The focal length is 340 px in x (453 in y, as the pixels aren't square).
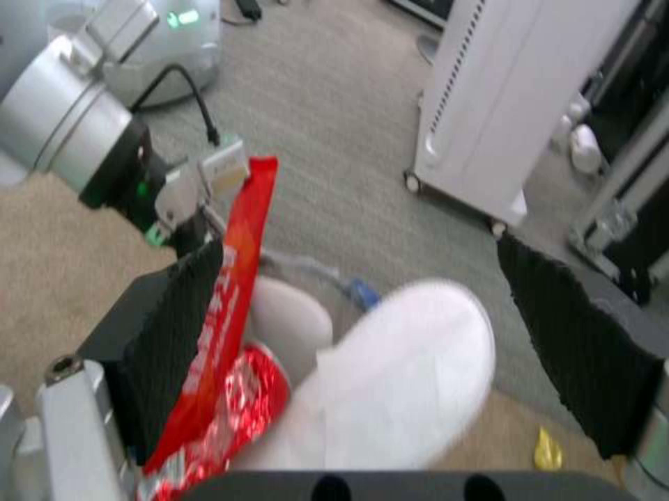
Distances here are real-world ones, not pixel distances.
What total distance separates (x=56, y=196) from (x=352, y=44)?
51.13 inches

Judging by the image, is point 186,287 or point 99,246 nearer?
point 186,287

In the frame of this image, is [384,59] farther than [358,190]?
Yes

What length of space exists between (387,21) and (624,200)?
1.43 metres

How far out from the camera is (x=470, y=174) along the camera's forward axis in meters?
0.96

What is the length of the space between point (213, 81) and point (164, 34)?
0.28 m

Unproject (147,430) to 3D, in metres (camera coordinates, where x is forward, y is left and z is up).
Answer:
(0.075, 0.042, -0.030)

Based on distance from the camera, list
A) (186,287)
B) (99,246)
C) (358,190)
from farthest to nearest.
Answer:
(358,190)
(99,246)
(186,287)

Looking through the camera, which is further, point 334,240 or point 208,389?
point 334,240

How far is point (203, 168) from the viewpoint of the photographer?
282 millimetres

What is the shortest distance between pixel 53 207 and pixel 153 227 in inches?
22.67

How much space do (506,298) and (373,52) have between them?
1.12 meters

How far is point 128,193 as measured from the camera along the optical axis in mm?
265

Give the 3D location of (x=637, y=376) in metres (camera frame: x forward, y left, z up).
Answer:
(0.070, -0.063, -0.020)

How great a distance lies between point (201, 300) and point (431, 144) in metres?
0.93

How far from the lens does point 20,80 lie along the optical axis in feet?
0.74

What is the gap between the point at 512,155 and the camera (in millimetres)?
906

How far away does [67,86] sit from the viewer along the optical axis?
0.24 metres

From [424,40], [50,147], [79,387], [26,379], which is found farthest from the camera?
[424,40]

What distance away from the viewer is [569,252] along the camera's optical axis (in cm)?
110.9

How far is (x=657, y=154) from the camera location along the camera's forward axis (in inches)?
35.73

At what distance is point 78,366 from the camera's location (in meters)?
0.07

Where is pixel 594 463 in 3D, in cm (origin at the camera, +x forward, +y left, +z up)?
(67.7, -52.5, -32.2)
